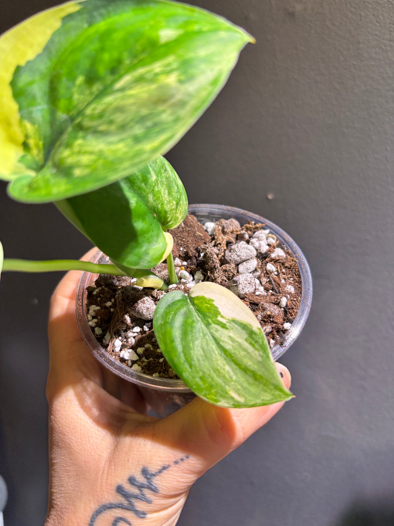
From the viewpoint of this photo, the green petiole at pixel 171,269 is 20.4 centimetres away.
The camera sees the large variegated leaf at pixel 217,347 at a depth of 16.7 centimetres.
